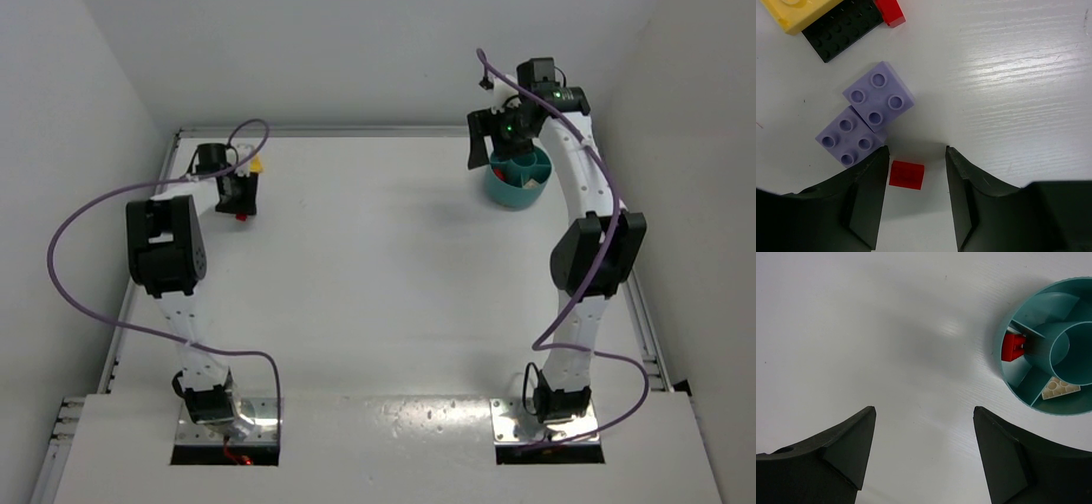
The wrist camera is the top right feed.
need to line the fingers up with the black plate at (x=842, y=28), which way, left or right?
I'm going with left.
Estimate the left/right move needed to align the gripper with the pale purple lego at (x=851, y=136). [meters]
Roughly 0.040 m to the left.
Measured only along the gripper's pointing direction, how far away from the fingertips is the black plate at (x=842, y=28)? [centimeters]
The black plate at (x=842, y=28) is 4.6 cm ahead.
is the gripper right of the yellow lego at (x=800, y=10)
yes
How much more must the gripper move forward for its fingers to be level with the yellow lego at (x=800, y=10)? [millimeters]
Roughly 41 mm.
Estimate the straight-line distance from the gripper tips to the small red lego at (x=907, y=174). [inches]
About 0.7 in from the small red lego at (x=907, y=174).
